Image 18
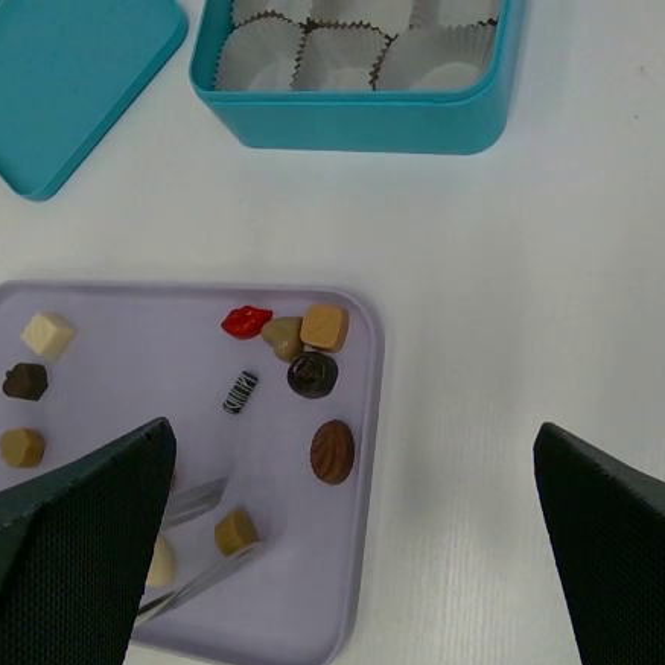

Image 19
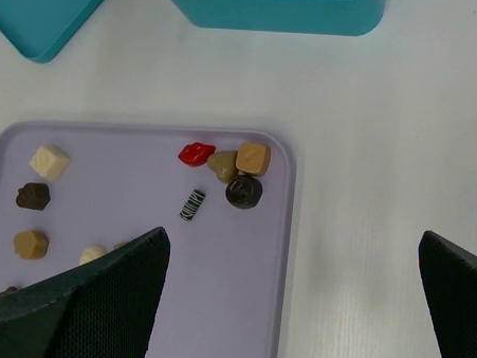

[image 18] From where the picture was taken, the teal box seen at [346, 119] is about 33.7cm away.
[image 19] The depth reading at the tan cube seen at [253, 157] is 33.6cm.
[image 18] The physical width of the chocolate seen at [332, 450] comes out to 2.4cm.
